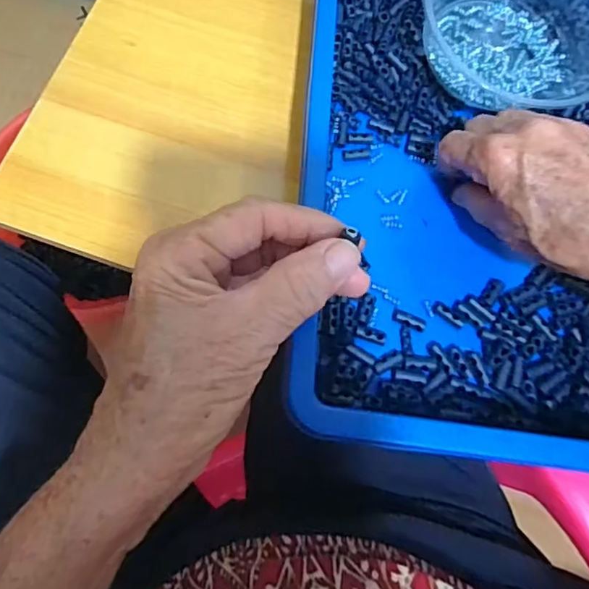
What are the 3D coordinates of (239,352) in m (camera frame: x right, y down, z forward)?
(-0.020, 0.017, 0.196)

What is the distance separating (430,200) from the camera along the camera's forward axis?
37.3cm

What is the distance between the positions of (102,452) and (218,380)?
0.156 feet

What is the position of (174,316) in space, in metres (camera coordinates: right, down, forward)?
(-0.045, 0.005, 0.199)

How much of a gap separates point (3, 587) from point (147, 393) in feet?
0.28

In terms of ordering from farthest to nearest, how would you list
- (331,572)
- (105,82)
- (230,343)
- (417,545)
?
(417,545)
(105,82)
(331,572)
(230,343)

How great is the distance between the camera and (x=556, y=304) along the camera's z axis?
36.6cm

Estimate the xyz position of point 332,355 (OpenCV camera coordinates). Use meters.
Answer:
(0.019, 0.030, 0.337)

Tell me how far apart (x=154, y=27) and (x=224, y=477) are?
0.40m

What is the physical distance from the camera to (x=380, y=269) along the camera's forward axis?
0.36 metres

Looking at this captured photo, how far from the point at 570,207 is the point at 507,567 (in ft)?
0.80

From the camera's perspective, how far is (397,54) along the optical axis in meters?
0.38

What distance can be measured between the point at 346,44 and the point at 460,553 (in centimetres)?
34.5

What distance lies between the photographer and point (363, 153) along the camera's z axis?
1.213 feet

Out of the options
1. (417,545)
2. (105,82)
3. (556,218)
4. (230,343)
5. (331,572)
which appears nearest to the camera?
(230,343)

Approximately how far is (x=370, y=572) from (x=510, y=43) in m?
0.35

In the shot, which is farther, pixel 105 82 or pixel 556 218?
pixel 105 82

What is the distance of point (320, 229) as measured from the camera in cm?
22.2

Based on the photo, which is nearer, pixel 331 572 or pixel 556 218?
pixel 556 218

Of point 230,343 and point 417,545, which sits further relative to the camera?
point 417,545

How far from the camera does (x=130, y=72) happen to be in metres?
0.37

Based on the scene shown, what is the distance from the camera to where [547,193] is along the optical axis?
0.28 m

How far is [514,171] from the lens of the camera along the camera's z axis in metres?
0.29
